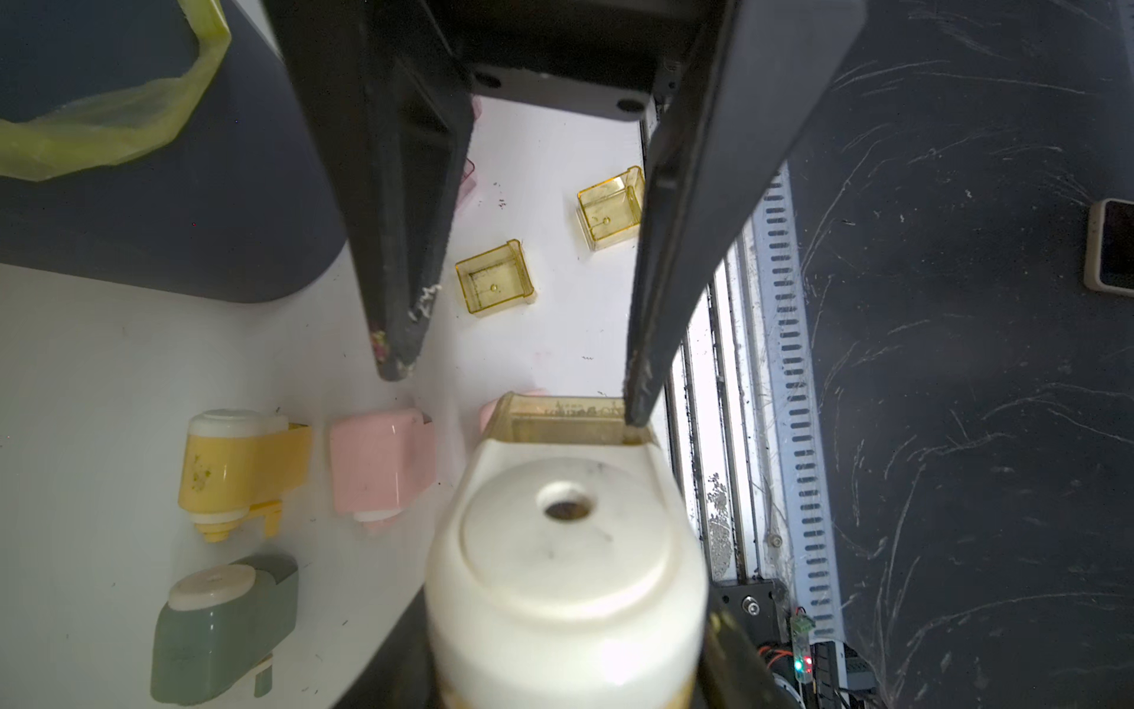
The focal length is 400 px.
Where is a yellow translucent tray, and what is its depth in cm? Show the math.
Location: (494, 276)
Opposite edges: (462, 289), (527, 269)
Size in the image = sqrt((527 - 462)**2 + (289 - 269)**2) = 68 px
Real size ~ 6.1 cm
Distance = focal length * real size / size in the image = 400 * 6.1 / 68 = 35.9 cm
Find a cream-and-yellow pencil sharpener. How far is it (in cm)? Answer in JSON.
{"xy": [245, 451], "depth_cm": 28.2}
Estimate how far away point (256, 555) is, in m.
0.35
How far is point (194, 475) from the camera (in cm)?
26.8
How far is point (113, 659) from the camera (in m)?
0.34
